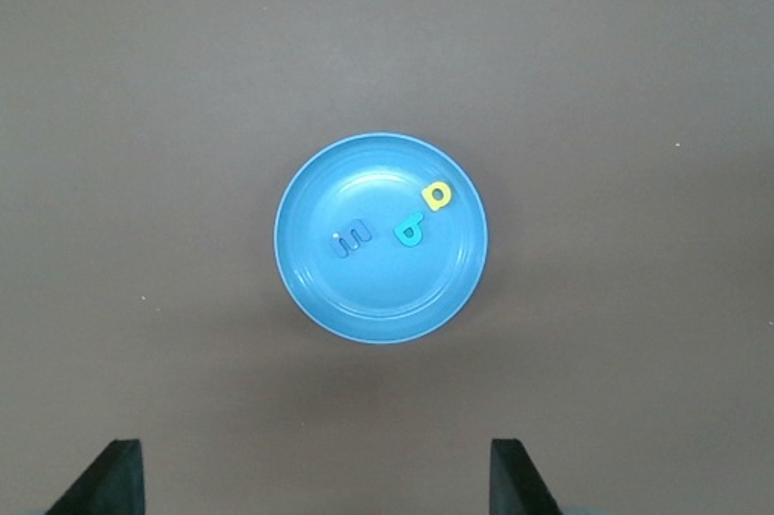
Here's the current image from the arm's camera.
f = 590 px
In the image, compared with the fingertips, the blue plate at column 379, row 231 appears higher.
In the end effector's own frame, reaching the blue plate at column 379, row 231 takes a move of 1.2 inches to the right, 1.0 inches up and 15.7 inches forward.
